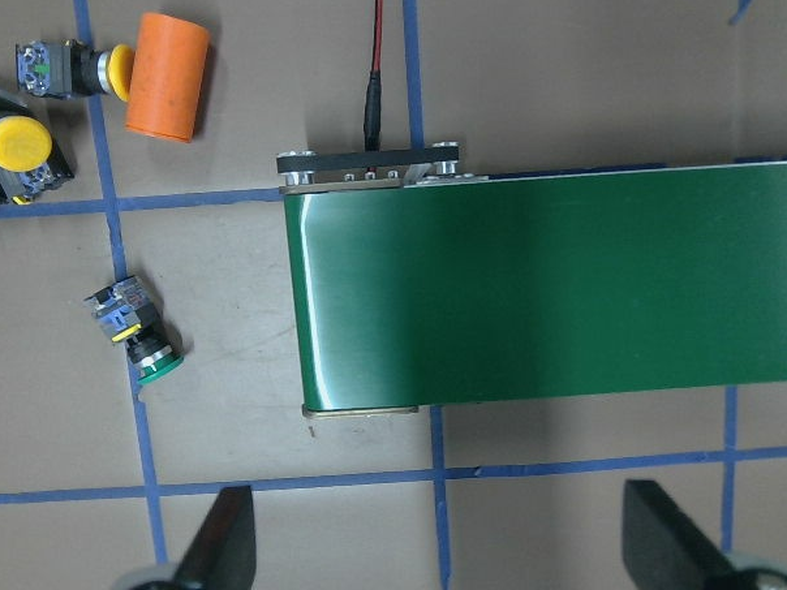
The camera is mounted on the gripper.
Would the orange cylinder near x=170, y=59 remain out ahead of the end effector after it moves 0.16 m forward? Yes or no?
yes

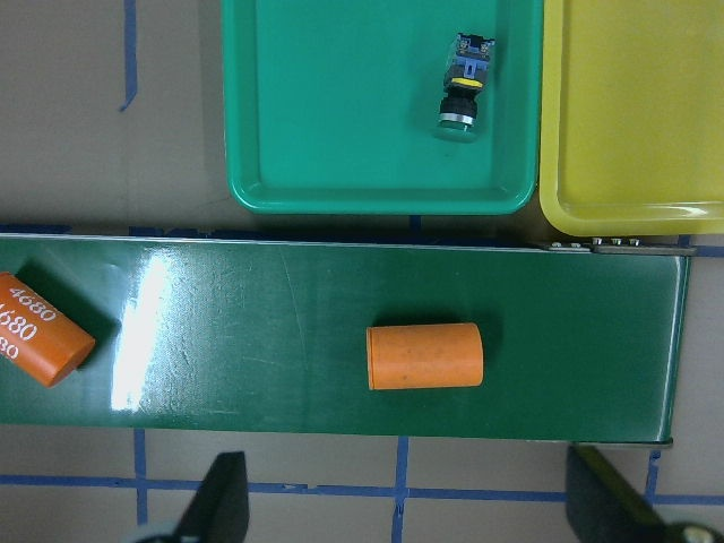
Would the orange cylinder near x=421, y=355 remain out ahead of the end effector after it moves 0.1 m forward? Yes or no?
yes

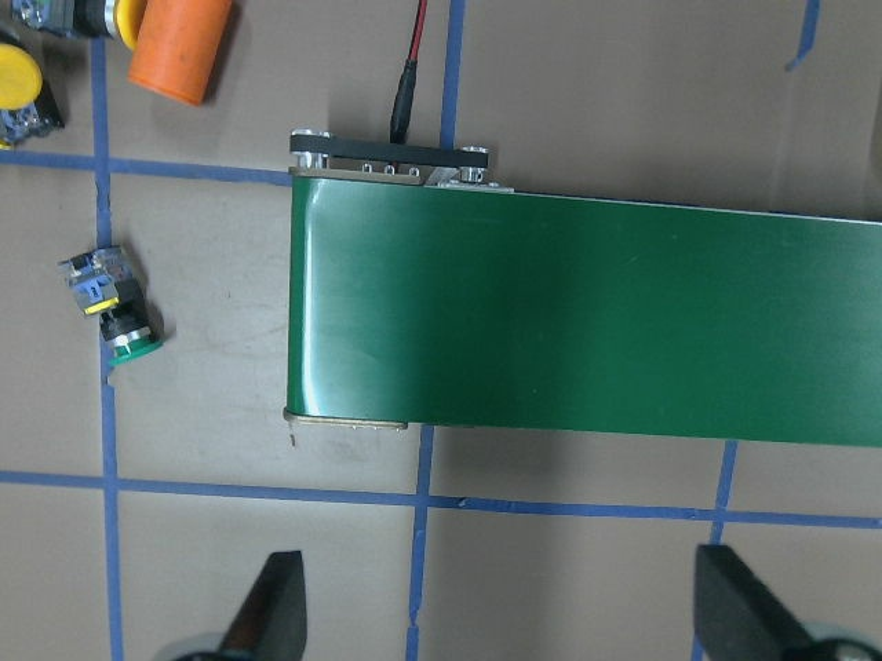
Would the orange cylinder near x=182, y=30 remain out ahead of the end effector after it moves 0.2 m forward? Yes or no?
yes

